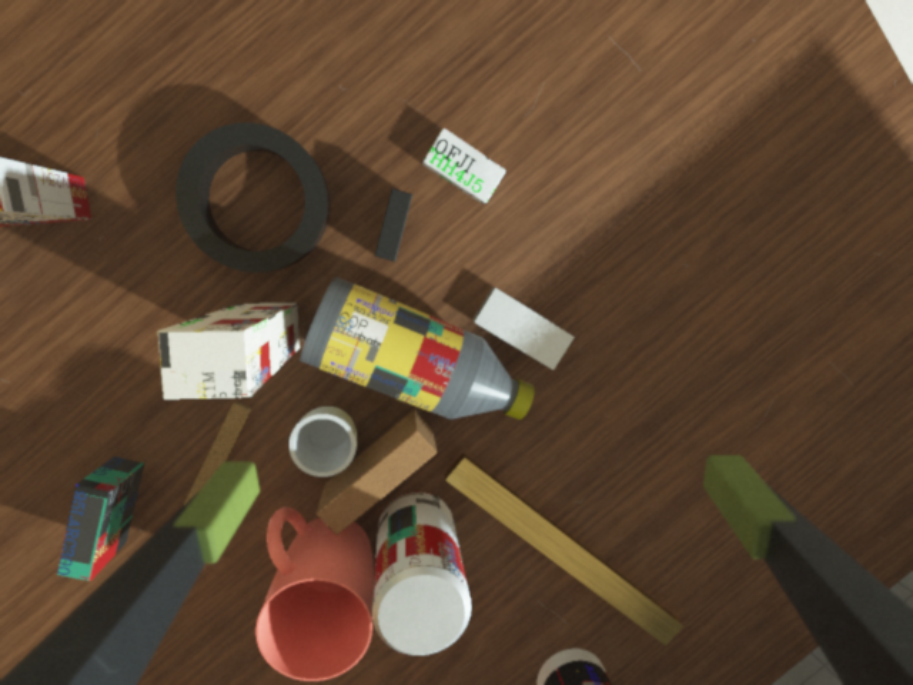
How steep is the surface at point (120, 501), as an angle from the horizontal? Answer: 90 degrees.
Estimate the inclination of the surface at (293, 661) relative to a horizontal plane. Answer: 90 degrees.
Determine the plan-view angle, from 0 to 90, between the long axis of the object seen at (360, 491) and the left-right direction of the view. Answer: 39 degrees.
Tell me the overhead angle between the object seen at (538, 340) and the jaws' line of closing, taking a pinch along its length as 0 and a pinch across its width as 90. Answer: 33 degrees.
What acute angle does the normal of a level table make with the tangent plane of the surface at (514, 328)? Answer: 90 degrees.
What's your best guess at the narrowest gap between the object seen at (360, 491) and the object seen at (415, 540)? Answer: 1.0 inches.
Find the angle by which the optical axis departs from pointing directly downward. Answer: 11 degrees.
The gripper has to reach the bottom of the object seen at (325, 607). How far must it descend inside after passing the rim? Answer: 3.7 inches.
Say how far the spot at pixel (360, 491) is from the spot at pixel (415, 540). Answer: 2.2 inches.
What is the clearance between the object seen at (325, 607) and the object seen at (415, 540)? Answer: 0.2 inches.
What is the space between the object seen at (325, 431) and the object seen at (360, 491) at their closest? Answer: 0.4 inches.
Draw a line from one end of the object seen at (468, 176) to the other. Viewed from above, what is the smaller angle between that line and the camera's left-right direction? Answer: 32 degrees.
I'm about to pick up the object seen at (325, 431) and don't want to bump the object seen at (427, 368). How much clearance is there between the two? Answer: 1.2 inches.
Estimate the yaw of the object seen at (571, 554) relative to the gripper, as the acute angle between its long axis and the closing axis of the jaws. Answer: 42 degrees.
